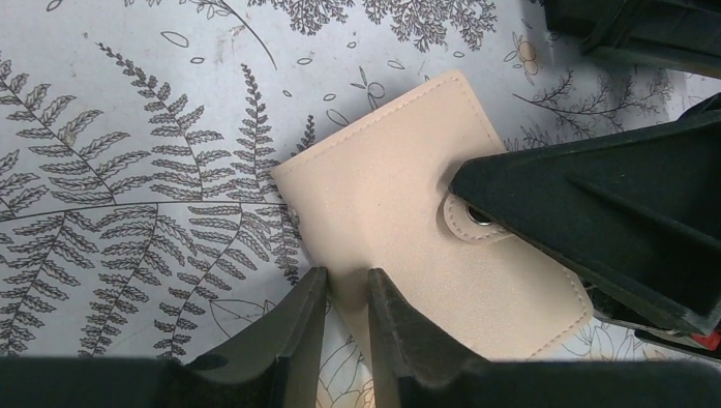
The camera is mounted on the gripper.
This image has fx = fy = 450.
Q1. 20 cm — is the spot at <163, 154> closer than that to the camera? Answer yes or no.
A1. Yes

Q2. Where along the depth axis is the spot at <568, 210>, counting from the camera (cm)?
A2. 13.9

Q3. Figure out whether the spot at <549, 70> or the spot at <216, 11> is nearer the camera.
A3. spot at <216, 11>

Q4. Let me know the depth of the spot at <492, 214>. [cm]
A4. 14.0

Q5. From the camera's point of view, is the spot at <702, 56> more than 10 cm away? Answer yes or no.
A5. Yes

Q6. Tell me the distance from the viewpoint to the spot at <390, 231>. [cm]
A6. 14.8

